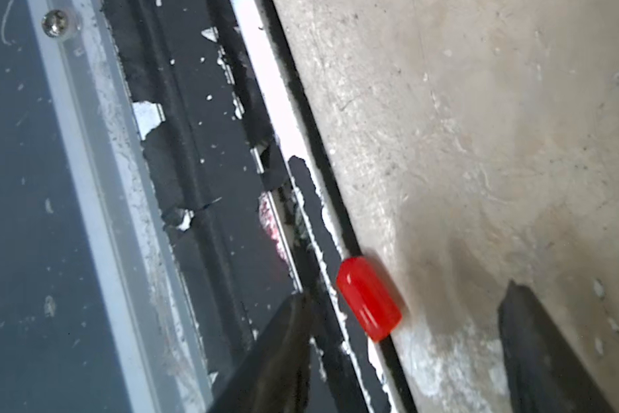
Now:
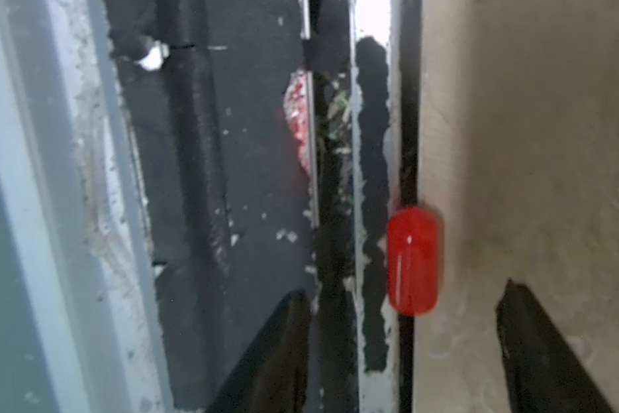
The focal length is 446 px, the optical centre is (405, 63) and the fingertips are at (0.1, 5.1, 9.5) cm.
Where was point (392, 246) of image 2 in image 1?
[344, 290]
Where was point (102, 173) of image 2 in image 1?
[168, 309]
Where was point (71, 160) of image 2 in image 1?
[149, 304]
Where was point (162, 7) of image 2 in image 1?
[185, 189]
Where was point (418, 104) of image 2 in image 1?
[337, 186]
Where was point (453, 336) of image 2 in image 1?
[434, 364]
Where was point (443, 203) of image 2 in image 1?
[378, 248]
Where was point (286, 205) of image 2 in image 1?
[280, 292]
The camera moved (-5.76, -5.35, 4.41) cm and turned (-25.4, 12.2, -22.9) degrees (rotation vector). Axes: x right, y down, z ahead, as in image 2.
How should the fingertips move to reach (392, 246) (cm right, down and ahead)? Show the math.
In image 1: (344, 290)
Lens distortion: small
With the camera's turn undone = (344, 290) rotated by (25.4, -12.2, 22.9) degrees = (211, 29)
Parallax in y = 29 - 246 = -217 px
Pixels from centre = 29 - 63 = -34 px
Depth = (focal length * move down - pixels from centre * move ahead) / parallax = (446 * (-5.35) - (-34) * 4.41) / (-217) = (-2386.1 - (-149.94)) / (-217) = -2236.16 / (-217) = 10.3 cm
Right of the camera ≈ -0.3 cm
Down from the camera ≈ 4.0 cm
From the fingertips = (right, down, depth) - fingertips = (-0.3, 4.0, 10.3) - (0.1, 5.1, 9.5) = (-0.4, -1.1, 0.8) cm
Between the fingers? maybe
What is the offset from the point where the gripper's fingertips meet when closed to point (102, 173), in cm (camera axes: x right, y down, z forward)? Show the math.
In image 1: (168, 309)
Lens distortion: small, but non-square pixels can throw off triangulation
Depth by eye ≈ 9.8 cm
Right of the camera = (x - centre x) * depth / focal length = (102 - 405) * 9.8 / 446 = -6.7 cm
Down from the camera = (y - centre y) * depth / focal length = (173 - 63) * 9.8 / 446 = 2.4 cm
From the fingertips = (right, down, depth) - fingertips = (-6.7, 2.4, 9.8) - (0.1, 5.1, 9.5) = (-6.8, -2.7, 0.3) cm
Between the fingers? no
